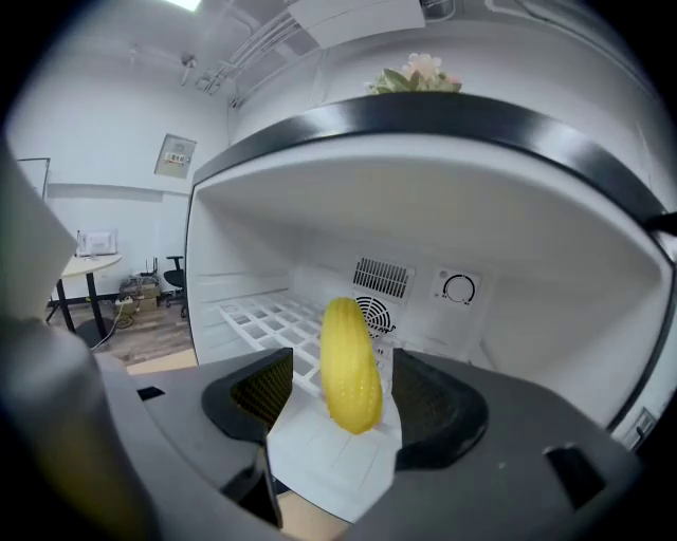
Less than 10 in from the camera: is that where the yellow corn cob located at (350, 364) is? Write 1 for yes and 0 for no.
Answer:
1
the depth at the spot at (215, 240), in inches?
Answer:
About 7.1 in.
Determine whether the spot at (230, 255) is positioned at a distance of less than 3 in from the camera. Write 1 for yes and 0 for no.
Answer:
0
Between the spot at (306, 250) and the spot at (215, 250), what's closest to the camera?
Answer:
The spot at (215, 250).
